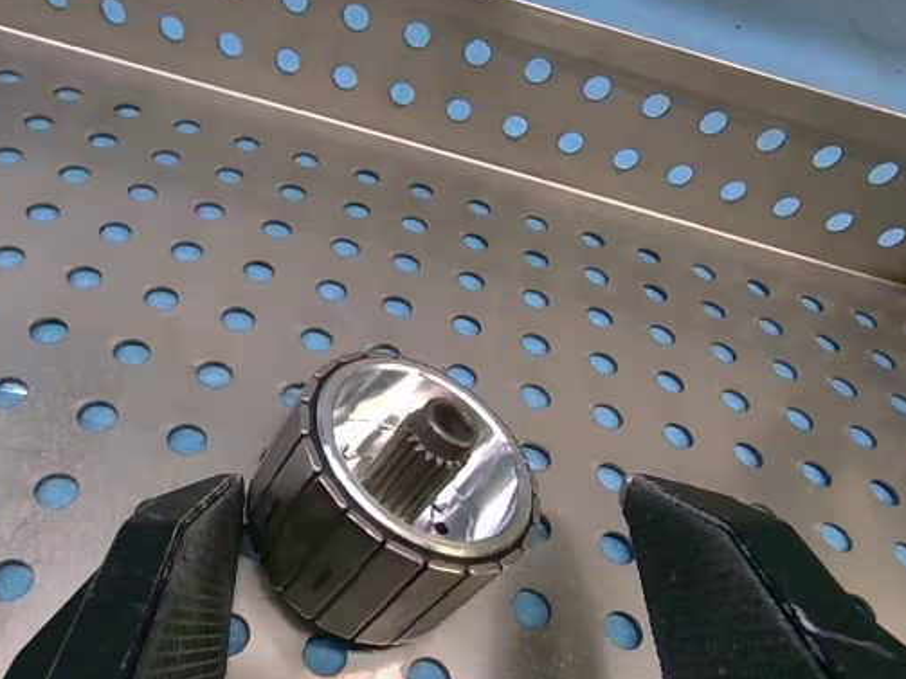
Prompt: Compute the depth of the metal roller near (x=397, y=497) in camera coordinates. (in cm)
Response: Depth: 9.4cm.

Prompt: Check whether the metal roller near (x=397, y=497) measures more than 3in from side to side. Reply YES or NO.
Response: NO.

